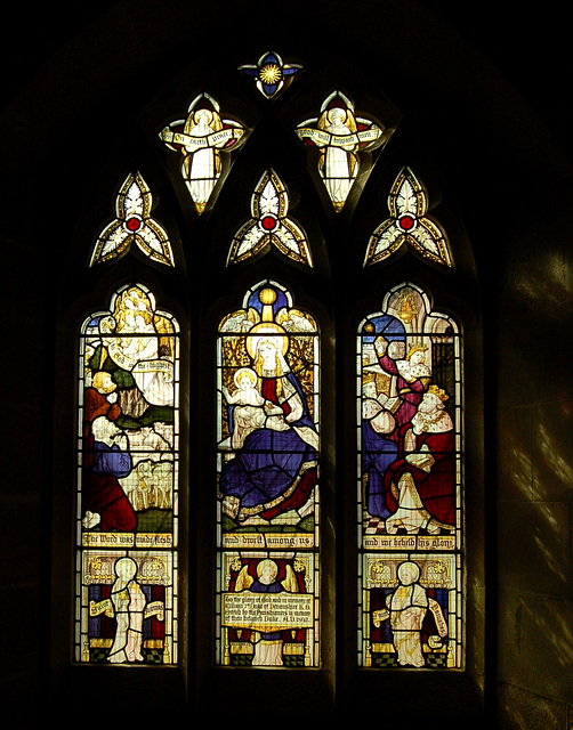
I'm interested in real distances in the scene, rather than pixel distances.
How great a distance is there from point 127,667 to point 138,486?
34.4 inches

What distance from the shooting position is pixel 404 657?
4.17 meters

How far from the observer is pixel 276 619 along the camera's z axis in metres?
4.23

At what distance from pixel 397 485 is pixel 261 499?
677 millimetres

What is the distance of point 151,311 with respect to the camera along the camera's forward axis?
14.5 ft

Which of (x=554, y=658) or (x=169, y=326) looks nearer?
(x=554, y=658)

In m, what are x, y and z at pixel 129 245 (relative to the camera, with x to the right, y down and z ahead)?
(-0.81, -0.61, 4.43)

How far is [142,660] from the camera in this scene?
4.23 m

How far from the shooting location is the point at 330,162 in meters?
4.46

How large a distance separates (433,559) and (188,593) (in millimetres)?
1198

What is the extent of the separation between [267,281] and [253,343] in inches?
13.0

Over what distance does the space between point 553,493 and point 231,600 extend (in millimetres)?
1632

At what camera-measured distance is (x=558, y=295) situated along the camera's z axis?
377cm

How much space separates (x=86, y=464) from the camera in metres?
4.37

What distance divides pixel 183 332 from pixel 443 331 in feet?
4.31

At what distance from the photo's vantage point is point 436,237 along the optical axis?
4.39 metres

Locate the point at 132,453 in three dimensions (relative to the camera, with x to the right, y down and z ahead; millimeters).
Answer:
(-775, 446, 4355)

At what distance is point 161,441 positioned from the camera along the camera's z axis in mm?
4352

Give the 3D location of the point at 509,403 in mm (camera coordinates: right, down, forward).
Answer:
(1051, 180, 4066)
